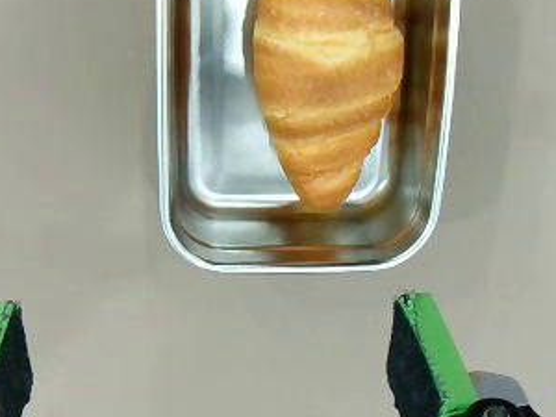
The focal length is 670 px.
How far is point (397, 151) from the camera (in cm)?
33.1
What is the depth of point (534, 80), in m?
0.33
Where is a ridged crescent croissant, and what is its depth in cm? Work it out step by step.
Position in the image: (328, 50)
Opposite edges: (252, 55), (403, 55)
Apparent size = 403 - 252 = 151 px
Real size ≈ 6.7 cm
Distance from the camera = focal length × real size / apparent size = 670 × 6.7 / 151 = 29.7 cm
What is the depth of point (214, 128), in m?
0.34
